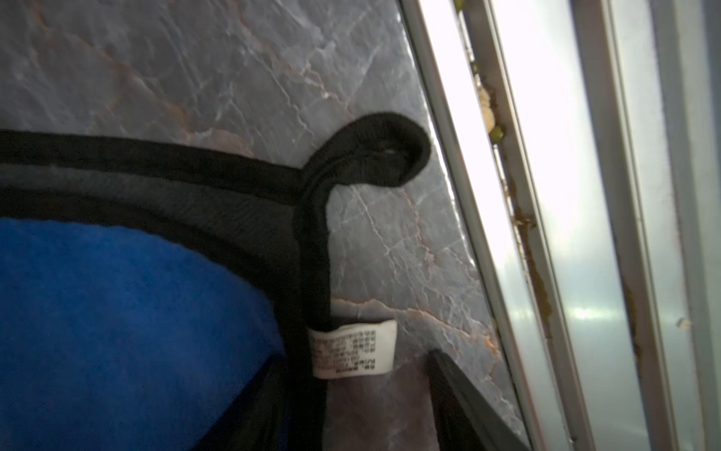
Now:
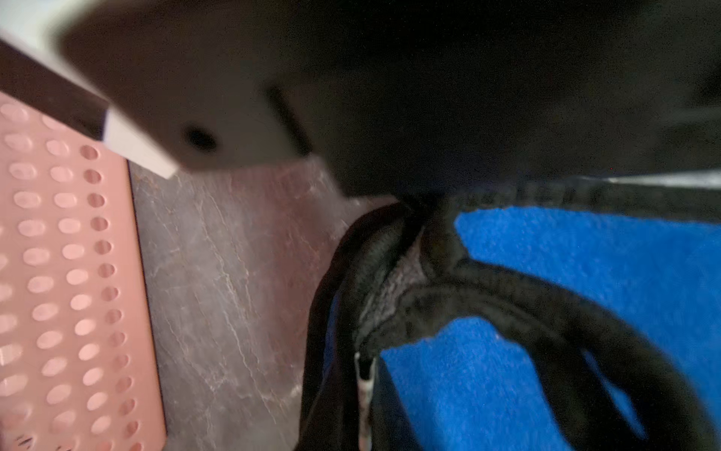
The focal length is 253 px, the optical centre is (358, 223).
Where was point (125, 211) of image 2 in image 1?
out of view
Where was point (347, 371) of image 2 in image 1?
moved
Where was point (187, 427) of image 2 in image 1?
out of view
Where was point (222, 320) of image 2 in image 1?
out of view
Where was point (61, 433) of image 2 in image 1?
out of view
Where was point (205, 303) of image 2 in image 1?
out of view
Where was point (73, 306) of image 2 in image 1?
out of view
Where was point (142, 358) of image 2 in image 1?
out of view
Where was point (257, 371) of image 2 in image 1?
out of view
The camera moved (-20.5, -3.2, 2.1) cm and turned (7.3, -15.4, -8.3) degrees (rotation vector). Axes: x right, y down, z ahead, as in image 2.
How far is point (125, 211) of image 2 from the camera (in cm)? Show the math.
Match in image 1: out of view, so can't triangulate
Depth ≈ 18.3 cm
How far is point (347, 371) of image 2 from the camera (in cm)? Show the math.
Match in image 1: it moved, so can't triangulate
Depth ≈ 8.3 cm
